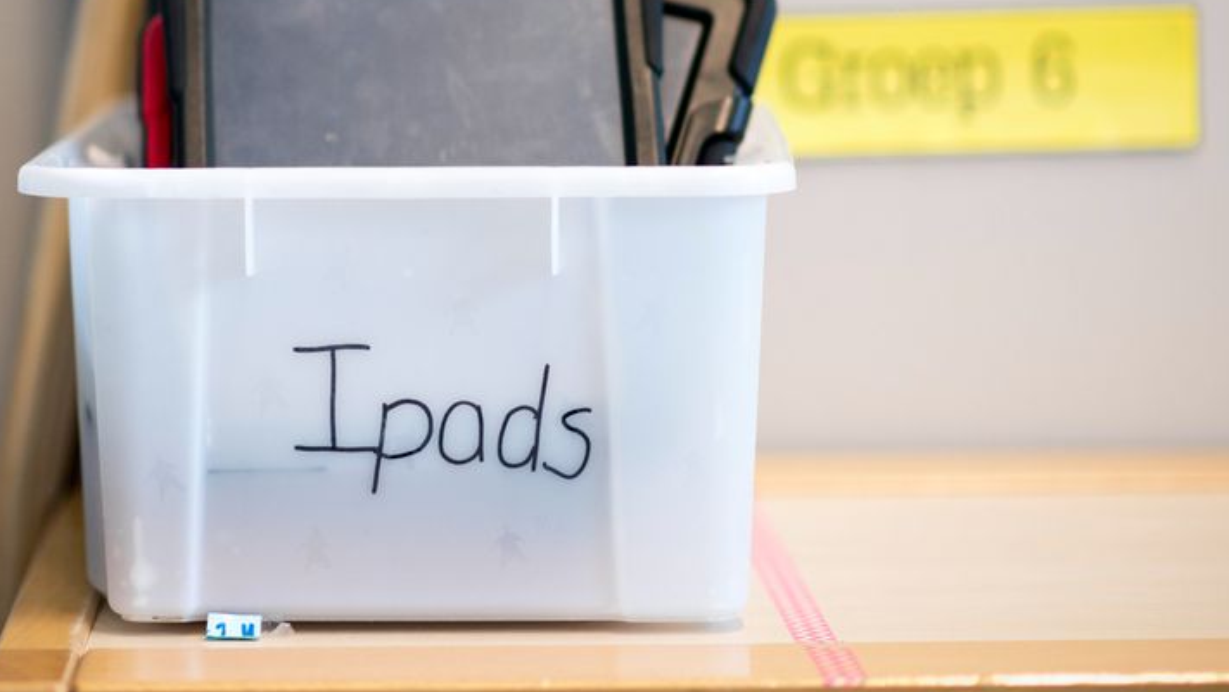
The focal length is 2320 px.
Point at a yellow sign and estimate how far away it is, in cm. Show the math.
Pixel: (986, 80)
Edge pixels: (756, 89), (1198, 75)
Span in pixels = sqrt((1198 - 756)^2 + (89 - 75)^2) = 442 px
Physical span: about 19.3 cm
Depth = focal length * physical span / span in pixels = 2320 * 19.3 / 442 = 101.3 cm
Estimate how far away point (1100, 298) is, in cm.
102.6
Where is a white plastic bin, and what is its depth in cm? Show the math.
Pixel: (417, 381)
Edge pixels: (78, 367), (749, 395)
Span in pixels = sqrt((749 - 78)^2 + (395 - 367)^2) = 672 px
Physical span: about 21.9 cm
Depth = focal length * physical span / span in pixels = 2320 * 21.9 / 672 = 75.6 cm
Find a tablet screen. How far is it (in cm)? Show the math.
Pixel: (415, 56)
Edge pixels: (208, 59), (619, 56)
Span in pixels = sqrt((619 - 208)^2 + (59 - 56)^2) = 411 px
Physical span: about 14.8 cm
Depth = focal length * physical span / span in pixels = 2320 * 14.8 / 411 = 83.5 cm
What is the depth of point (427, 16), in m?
0.841
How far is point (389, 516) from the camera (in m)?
0.766
